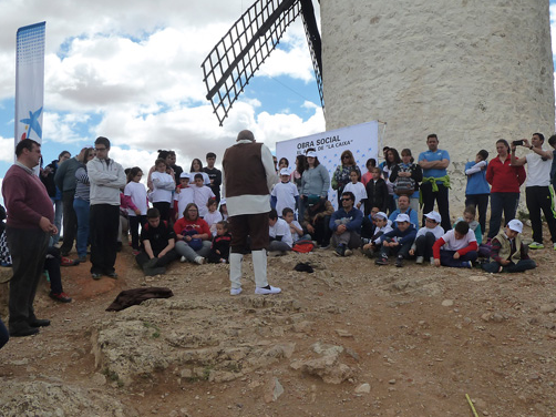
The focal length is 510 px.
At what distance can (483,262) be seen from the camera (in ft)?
23.8

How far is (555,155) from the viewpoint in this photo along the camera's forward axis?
8.97 m

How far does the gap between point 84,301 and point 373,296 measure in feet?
12.5

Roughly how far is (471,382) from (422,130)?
8.73 meters

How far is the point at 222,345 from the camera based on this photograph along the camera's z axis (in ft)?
14.5

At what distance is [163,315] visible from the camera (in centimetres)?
505

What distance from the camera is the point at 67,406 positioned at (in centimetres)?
331

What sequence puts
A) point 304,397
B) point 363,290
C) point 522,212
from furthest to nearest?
point 522,212, point 363,290, point 304,397

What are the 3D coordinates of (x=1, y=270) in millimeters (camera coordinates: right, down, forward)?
(-3607, 803, 6627)

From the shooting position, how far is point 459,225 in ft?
23.8

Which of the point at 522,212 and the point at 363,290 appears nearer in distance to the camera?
the point at 363,290

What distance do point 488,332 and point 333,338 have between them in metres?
1.52

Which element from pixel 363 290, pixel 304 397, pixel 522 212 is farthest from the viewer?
pixel 522 212

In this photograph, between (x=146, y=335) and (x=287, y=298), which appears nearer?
(x=146, y=335)

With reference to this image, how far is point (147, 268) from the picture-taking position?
26.1 ft

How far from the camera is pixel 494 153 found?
461 inches

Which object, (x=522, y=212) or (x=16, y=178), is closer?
(x=16, y=178)

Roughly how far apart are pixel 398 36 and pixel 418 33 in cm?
46

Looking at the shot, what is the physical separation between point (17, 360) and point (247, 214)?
2.59 m

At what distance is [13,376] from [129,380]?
1005 mm

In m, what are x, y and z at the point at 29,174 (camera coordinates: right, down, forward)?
(-2.58, -0.35, 5.26)

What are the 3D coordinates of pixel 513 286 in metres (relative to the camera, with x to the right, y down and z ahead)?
(2.78, 0.92, 6.19)

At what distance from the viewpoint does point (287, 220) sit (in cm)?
922
